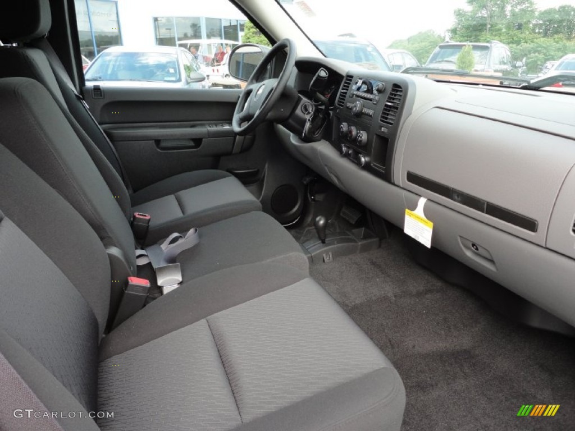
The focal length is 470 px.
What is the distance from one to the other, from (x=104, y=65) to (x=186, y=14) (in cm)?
91

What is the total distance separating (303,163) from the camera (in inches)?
99.2

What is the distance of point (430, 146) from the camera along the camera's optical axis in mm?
1447

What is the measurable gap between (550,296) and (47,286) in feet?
3.78

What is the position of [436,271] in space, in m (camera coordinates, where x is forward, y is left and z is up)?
(2.09, -0.66, -0.25)

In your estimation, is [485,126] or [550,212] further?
[485,126]

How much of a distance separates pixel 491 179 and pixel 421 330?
2.52 feet

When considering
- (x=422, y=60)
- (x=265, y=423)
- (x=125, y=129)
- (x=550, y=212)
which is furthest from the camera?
(x=125, y=129)

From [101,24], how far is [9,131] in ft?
6.50

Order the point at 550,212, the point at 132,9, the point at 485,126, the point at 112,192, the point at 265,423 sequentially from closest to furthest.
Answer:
the point at 265,423
the point at 550,212
the point at 485,126
the point at 112,192
the point at 132,9

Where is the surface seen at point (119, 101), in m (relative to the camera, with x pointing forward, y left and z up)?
(2.42, 0.87, 0.59)

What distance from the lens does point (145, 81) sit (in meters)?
2.69

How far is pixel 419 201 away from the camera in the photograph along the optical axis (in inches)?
61.2

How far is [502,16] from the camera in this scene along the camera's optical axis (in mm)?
1599

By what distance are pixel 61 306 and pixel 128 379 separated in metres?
0.22

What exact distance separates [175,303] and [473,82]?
1.44 metres

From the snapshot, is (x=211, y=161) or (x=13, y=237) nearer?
(x=13, y=237)

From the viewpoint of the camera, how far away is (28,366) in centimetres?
57

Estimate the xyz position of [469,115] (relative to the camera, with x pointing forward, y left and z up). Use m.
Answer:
(1.39, -0.54, 0.30)

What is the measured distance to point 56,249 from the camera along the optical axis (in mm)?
992

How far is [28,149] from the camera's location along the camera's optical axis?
1.11 meters

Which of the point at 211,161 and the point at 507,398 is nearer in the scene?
the point at 507,398

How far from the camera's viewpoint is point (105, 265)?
1.15 m
